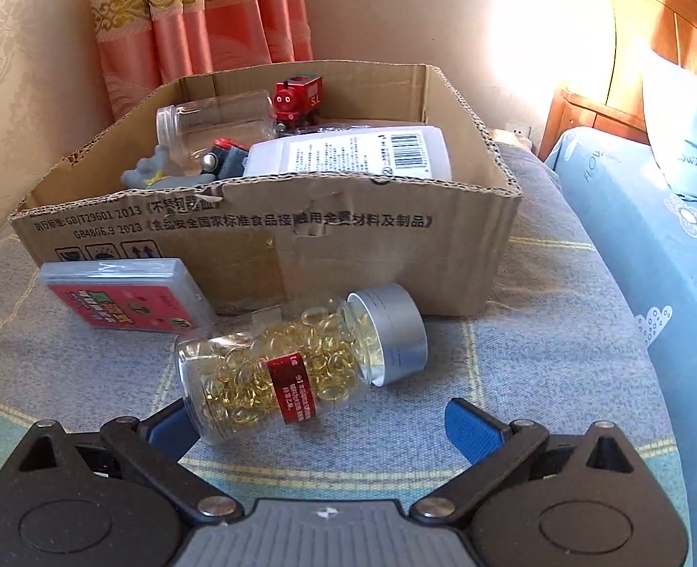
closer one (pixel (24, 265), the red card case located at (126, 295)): The red card case located at (126, 295)
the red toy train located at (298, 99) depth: 28 cm
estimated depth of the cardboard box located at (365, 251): 15 cm
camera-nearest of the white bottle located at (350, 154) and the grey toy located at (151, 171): The white bottle
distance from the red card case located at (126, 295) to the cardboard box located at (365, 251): 11 cm
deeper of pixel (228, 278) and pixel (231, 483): Pixel (228, 278)
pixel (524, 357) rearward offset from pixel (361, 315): 3 cm
